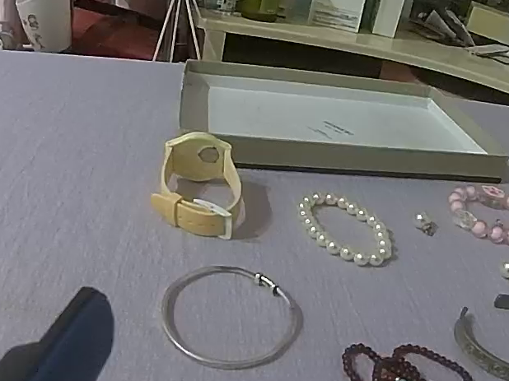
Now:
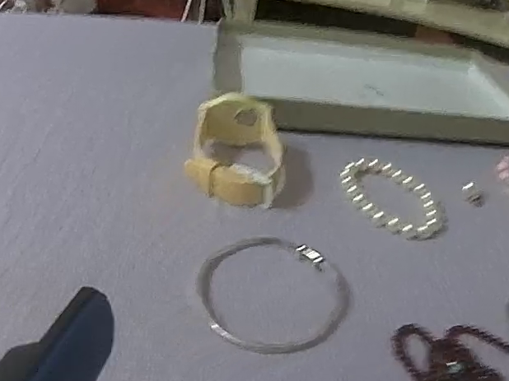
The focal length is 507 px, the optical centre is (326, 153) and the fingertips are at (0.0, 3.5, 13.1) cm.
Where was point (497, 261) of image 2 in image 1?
[446, 285]
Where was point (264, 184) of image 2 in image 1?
[225, 217]
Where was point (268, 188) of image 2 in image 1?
[229, 220]
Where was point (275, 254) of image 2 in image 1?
[234, 281]
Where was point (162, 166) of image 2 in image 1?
[131, 198]
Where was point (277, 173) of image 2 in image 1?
[237, 206]
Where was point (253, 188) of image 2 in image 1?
[214, 219]
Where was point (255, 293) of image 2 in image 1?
[215, 316]
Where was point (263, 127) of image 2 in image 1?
[225, 164]
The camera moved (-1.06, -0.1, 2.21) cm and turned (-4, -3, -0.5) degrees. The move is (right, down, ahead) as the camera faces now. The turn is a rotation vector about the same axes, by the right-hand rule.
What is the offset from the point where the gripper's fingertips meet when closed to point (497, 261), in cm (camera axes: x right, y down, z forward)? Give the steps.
Same point in image 1: (446, 285)
Lens distortion: too large to triangulate
Depth by eye ≈ 28.6 cm
Right of the camera ≈ 10.2 cm
Down from the camera ≈ 6.5 cm
Offset = (right, down, depth) - fingertips = (10.2, 6.5, 28.6) - (0.0, 3.5, 13.1) = (10.2, 3.0, 15.5) cm
Is that point where the fingertips would close? no
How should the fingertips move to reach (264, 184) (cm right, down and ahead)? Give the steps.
Same point in image 1: (225, 217)
Lens distortion: too large to triangulate
Depth by eye ≈ 28.4 cm
Right of the camera = (x - centre x) × depth / focal length = (264 - 326) × 28.4 / 507 = -3.5 cm
Down from the camera = (y - centre y) × depth / focal length = (184 - 153) × 28.4 / 507 = 1.7 cm
Offset = (right, down, depth) - fingertips = (-3.5, 1.7, 28.4) - (0.0, 3.5, 13.1) = (-3.5, -1.8, 15.3) cm
Is that point where the fingertips would close? no
